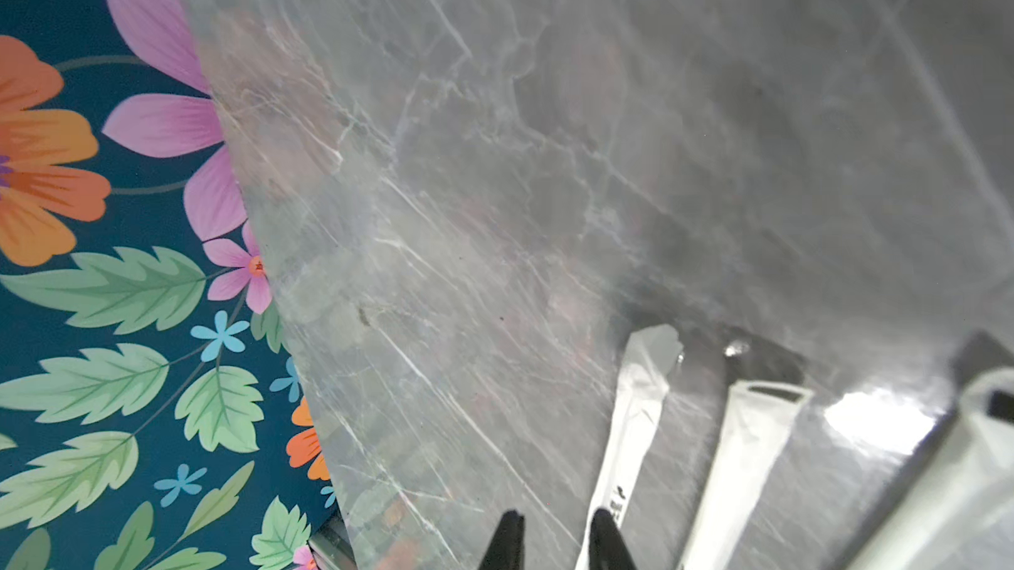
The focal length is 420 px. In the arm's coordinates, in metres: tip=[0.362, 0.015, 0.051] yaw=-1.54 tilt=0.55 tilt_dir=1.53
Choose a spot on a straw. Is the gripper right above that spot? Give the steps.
Straw: pixel (631, 436)
Spot straight below the gripper: (623, 433)
Offset right in the image ≈ 0.003 m
Offset up in the image ≈ 0.001 m
Image right, in the arm's axes = (cos(yaw), sin(yaw)) = (cos(-1.54), sin(-1.54)) = (0.031, -1.000)
Image up, in the arm's axes = (-sin(yaw), cos(yaw)) = (1.000, 0.031)
Move = offset right · image right + offset up · image up = 0.003 · (0.031, -1.000) + 0.001 · (1.000, 0.031) = (0.001, -0.003) m
Goal = tip + move = (0.362, 0.015) + (0.001, -0.003) = (0.363, 0.012) m
Distance to move = √(0.001² + (-0.003)²) = 0.003 m
Lined up (within 0.02 m)? 0.003 < 0.02, so yes
